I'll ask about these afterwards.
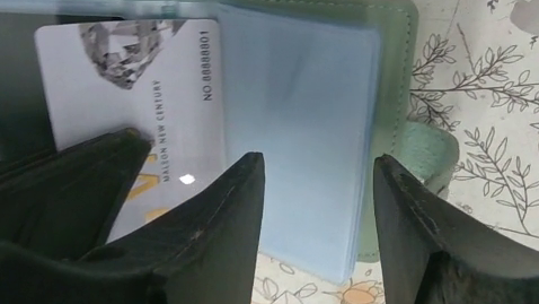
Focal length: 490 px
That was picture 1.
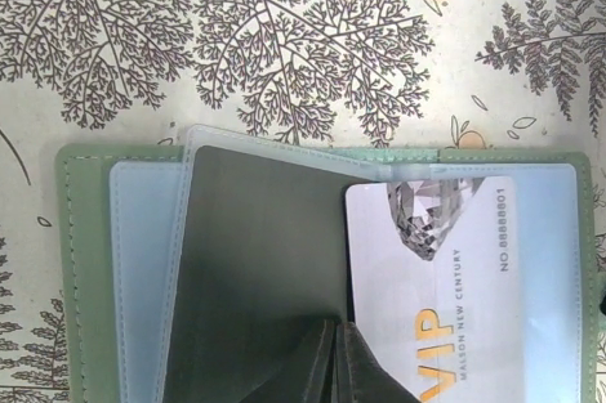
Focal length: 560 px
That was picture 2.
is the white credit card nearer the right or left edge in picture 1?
left
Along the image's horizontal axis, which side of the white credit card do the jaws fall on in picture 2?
left
